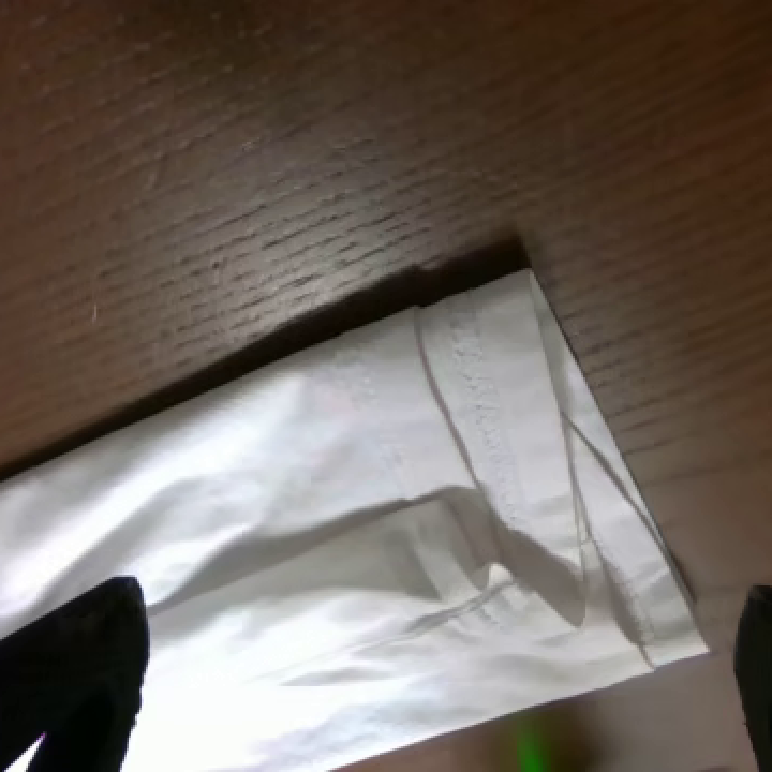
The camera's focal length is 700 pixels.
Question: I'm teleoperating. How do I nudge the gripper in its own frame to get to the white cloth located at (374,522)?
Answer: Left 0.019m, down 0.044m, forward 0.087m.

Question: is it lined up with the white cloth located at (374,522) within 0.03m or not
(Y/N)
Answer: N.

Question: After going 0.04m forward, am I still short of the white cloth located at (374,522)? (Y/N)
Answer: Y.

